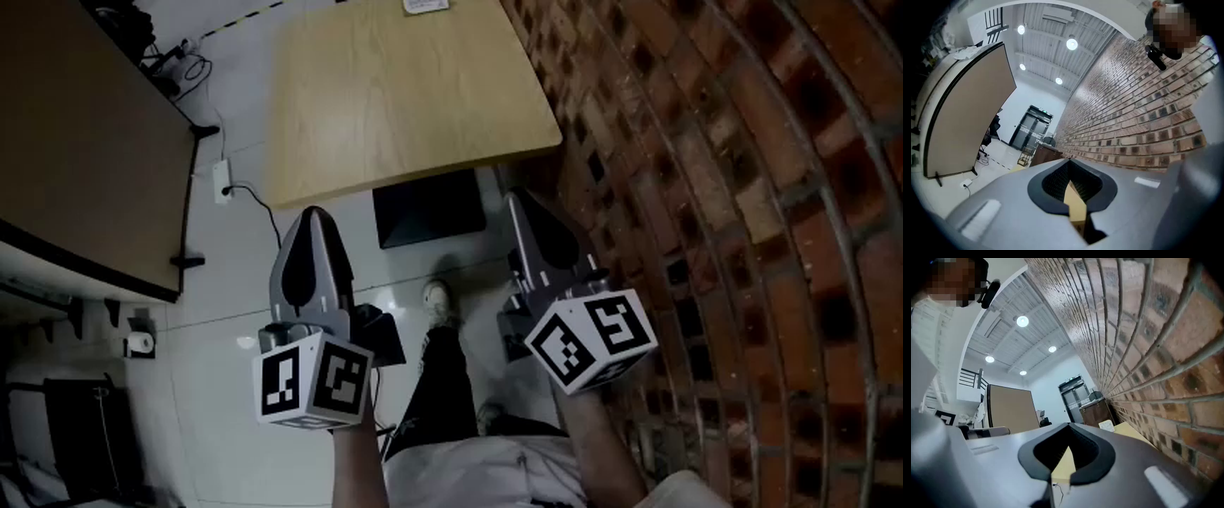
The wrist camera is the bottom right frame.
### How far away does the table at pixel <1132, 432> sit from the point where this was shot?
43.5 centimeters

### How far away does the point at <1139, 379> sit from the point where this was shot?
22.7 centimeters

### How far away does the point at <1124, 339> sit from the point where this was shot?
21.0 centimeters

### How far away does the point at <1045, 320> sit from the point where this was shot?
391.5 centimeters

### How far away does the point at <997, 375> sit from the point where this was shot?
482.8 centimeters

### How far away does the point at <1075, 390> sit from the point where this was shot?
549.4 centimeters

